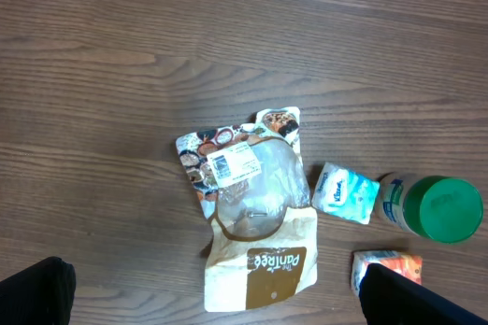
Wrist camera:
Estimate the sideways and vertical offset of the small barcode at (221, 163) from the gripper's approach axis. 1 centimeter to the right and 6 centimeters down.
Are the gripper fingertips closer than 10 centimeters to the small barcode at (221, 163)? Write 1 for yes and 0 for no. 0
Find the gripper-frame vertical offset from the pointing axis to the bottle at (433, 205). Move 9 centimeters down.
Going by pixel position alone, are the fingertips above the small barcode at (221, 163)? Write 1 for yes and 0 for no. 0.
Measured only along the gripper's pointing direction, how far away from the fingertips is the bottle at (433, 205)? Around 18 centimeters.
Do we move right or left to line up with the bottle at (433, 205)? Right.
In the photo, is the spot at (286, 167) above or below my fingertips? In the photo, the spot at (286, 167) is above the fingertips.
